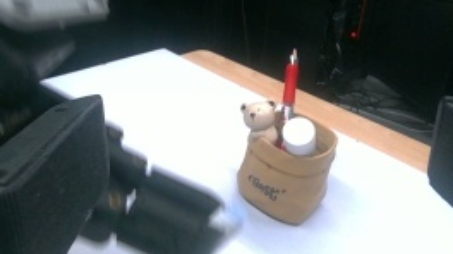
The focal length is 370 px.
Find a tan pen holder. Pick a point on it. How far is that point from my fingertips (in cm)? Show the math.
Where the fingertips would meet: pixel (257, 109), depth ≈ 11.2 cm
Tan pen holder: pixel (280, 177), depth ≈ 31.5 cm
Forward = object depth − fingertip depth = 31.5 − 11.2 = 20.3 cm
Right of the fingertips ≈ 3.6 cm
Down from the fingertips ≈ 6.9 cm
Straight-line distance = √(forward² + right² + down²) = √(20.3² + 3.6² + 6.9²) = 21.7 cm
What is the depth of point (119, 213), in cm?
14.7
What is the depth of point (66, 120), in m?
0.081
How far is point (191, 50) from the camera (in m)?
1.655
